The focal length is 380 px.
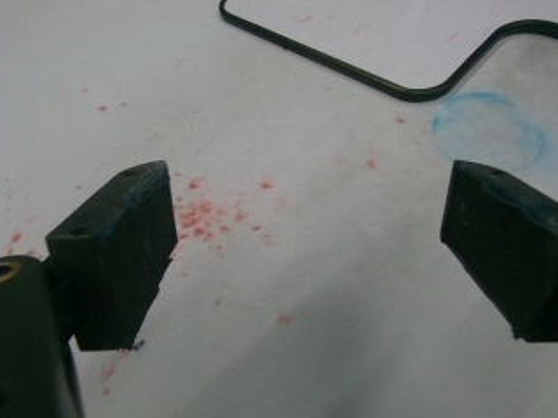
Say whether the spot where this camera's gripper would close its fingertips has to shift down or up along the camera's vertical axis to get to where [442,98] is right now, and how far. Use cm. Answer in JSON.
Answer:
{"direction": "up", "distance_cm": 4.8}

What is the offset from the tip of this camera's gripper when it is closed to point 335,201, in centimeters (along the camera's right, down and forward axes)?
(1.5, 0.1, 4.5)

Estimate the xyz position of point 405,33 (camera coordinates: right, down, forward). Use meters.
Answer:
(0.068, -0.095, 0.201)

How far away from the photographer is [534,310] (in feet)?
0.25

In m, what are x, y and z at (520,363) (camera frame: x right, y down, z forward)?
(0.073, 0.047, 0.111)

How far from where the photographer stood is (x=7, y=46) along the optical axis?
10.24 inches

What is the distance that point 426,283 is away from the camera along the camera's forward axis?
12.9cm

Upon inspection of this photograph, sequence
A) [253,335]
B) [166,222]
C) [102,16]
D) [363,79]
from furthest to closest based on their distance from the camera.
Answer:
[102,16] → [363,79] → [253,335] → [166,222]

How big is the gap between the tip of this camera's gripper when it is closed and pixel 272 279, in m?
0.04

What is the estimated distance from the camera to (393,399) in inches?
4.37

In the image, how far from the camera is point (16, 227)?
0.557 ft

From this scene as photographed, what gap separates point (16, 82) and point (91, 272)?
22.3cm

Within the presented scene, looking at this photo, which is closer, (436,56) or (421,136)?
(421,136)

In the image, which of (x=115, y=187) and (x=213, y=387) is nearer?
(x=115, y=187)

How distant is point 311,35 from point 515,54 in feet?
0.35

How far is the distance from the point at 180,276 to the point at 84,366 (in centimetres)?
4.3

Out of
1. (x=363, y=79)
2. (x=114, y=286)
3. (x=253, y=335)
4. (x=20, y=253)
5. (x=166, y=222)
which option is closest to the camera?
(x=114, y=286)

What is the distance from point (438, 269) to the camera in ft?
0.43

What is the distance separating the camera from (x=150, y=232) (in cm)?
9.2

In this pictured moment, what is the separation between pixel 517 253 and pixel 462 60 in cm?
14.1

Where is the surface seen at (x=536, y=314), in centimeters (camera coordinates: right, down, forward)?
(5.2, 2.2, 7.5)

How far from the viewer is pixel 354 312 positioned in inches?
5.01

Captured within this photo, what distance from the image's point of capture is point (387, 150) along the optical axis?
16.3cm

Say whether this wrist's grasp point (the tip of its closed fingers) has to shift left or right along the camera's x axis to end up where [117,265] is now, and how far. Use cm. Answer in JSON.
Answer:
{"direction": "left", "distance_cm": 4.0}

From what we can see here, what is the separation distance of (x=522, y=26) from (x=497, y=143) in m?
0.08
